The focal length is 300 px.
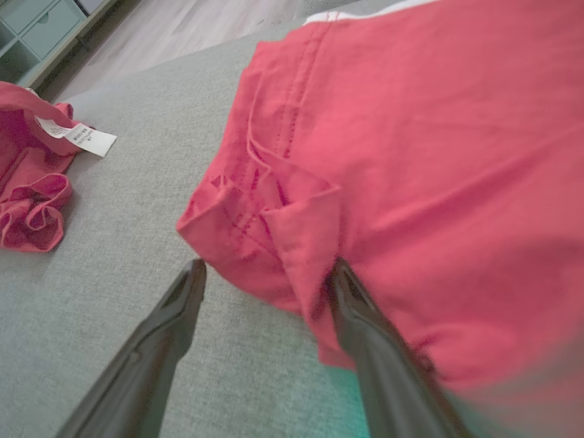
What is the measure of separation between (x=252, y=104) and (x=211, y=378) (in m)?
0.11

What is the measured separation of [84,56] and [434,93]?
8.322 feet

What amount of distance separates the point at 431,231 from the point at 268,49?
4.22 inches

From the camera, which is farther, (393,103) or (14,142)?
(14,142)

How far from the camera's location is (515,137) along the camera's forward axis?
0.10m

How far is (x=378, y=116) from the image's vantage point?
4.46 inches

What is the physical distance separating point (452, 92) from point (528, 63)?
2.4cm

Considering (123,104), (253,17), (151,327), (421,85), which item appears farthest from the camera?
(253,17)

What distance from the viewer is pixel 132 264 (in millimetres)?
157

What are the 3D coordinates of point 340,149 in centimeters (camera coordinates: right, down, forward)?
(1.7, -2.5, 11.2)

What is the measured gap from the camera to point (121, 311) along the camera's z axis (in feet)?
0.47

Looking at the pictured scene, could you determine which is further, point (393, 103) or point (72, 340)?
point (72, 340)

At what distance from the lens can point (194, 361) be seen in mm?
118

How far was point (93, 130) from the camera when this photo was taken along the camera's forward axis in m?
0.25

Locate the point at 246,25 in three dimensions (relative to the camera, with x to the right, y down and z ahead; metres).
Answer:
(-0.186, -0.774, 1.240)

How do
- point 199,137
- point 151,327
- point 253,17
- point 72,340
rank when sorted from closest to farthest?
point 151,327 → point 72,340 → point 199,137 → point 253,17

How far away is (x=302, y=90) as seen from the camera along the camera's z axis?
12.7 cm

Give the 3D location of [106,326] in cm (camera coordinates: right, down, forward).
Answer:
(-9.6, 5.6, 14.2)

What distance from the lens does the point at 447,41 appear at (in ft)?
0.38

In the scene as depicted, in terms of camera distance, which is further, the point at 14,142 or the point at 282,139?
the point at 14,142

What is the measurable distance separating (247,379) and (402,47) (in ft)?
0.46

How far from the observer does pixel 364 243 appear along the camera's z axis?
0.10 meters

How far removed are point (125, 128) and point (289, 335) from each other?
0.24 meters
